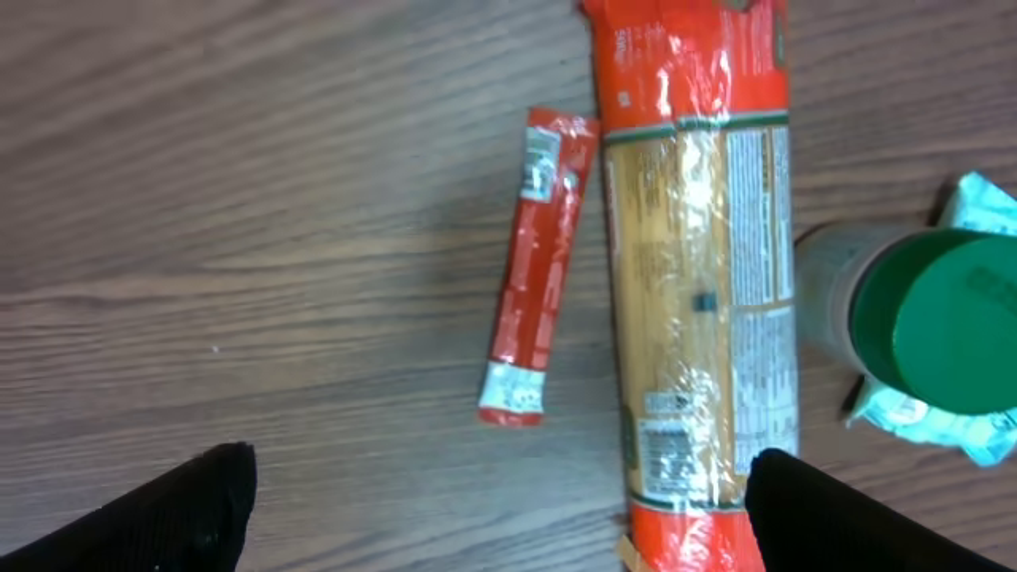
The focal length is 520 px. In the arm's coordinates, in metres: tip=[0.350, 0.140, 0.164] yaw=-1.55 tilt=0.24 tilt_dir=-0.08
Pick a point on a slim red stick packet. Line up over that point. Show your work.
Slim red stick packet: pixel (533, 286)
Spot straight below the gripper: (498, 292)
Gap right in the image ≈ 0.017 m
Gap up in the image ≈ 0.004 m
Image right, in the arm's axes = (cos(yaw), sin(yaw)) = (cos(-1.55), sin(-1.55)) = (0.021, -1.000)
Image up, in the arm's axes = (-sin(yaw), cos(yaw)) = (1.000, 0.021)
Move = gap right × image right + gap up × image up = 0.017 × (0.021, -1.000) + 0.004 × (1.000, 0.021) = (0.004, -0.017) m
New position = tip + move = (0.350, 0.140) + (0.004, -0.017) = (0.354, 0.123) m
Length of the move = √(0.004² + (-0.017)²) = 0.017 m
Lined up before moving (within 0.02 m)? 0.017 < 0.02, so yes
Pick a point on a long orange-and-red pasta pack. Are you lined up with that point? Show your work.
Long orange-and-red pasta pack: pixel (698, 272)
Spot straight below the gripper: (498, 292)
Gap right in the image ≈ 0.087 m
Gap up in the image ≈ 0.015 m
Image right, in the arm's axes = (cos(yaw), sin(yaw)) = (cos(-1.55), sin(-1.55)) = (0.021, -1.000)
Image up, in the arm's axes = (-sin(yaw), cos(yaw)) = (1.000, 0.021)
Move = gap right × image right + gap up × image up = 0.087 × (0.021, -1.000) + 0.015 × (1.000, 0.021) = (0.017, -0.087) m
New position = tip + move = (0.350, 0.140) + (0.017, -0.087) = (0.367, 0.053) m
Length of the move = √(0.017² + (-0.087)²) = 0.089 m
Lined up (within 0.02 m)? 0.089 ≥ 0.02, so no
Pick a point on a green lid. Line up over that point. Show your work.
Green lid: pixel (938, 332)
Spot straight below the gripper: (498, 292)
Gap right in the image ≈ 0.154 m
Gap up in the image ≈ 0.002 m
Image right, in the arm's axes = (cos(yaw), sin(yaw)) = (cos(-1.55), sin(-1.55)) = (0.021, -1.000)
Image up, in the arm's axes = (-sin(yaw), cos(yaw)) = (1.000, 0.021)
Move = gap right × image right + gap up × image up = 0.154 × (0.021, -1.000) + 0.002 × (1.000, 0.021) = (0.005, -0.154) m
New position = tip + move = (0.350, 0.140) + (0.005, -0.154) = (0.355, -0.014) m
Length of the move = √(0.005² + (-0.154)²) = 0.154 m
Lined up before moving (within 0.02 m)? 0.154 ≥ 0.02, so no
